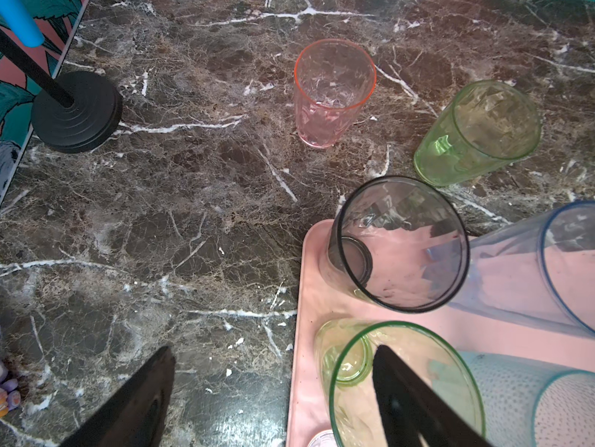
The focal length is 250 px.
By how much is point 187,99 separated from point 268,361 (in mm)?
333

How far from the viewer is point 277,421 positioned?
0.262 meters

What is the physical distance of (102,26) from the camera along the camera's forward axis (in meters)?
0.352

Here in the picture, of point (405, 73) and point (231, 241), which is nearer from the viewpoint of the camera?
point (231, 241)

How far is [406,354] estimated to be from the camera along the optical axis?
18.8 cm

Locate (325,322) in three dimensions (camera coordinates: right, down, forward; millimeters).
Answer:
(29, 102, 286)

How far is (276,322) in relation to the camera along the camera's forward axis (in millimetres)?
283

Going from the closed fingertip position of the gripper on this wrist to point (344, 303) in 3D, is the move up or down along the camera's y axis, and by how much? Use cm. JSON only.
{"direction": "down", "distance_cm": 3.5}

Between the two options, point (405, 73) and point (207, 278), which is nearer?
point (207, 278)

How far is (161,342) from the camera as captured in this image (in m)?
0.265

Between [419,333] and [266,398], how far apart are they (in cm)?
18.6

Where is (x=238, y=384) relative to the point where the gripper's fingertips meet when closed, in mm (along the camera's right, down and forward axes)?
(-53, 111, 170)

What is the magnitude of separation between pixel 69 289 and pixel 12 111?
0.914 feet

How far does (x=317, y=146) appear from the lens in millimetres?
333

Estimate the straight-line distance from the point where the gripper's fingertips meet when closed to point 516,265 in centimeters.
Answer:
18.7

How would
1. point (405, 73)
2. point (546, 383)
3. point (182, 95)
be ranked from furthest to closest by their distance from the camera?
point (405, 73) > point (182, 95) > point (546, 383)

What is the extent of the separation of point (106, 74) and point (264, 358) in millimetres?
422

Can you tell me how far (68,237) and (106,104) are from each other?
0.168 meters

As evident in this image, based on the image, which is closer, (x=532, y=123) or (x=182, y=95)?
(x=532, y=123)

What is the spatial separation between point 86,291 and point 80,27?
38.0cm

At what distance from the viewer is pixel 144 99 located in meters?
0.330

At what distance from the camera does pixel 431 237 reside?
19.1cm

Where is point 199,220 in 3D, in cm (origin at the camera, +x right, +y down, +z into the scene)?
(-12.3, -0.3, 30.0)

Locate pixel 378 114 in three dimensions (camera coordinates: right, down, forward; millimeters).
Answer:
(109, -141, 359)

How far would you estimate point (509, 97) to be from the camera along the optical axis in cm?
27.7

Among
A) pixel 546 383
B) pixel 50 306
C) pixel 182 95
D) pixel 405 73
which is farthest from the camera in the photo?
pixel 405 73

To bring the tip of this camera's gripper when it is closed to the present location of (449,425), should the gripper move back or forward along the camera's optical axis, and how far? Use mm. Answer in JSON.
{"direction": "back", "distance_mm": 30}
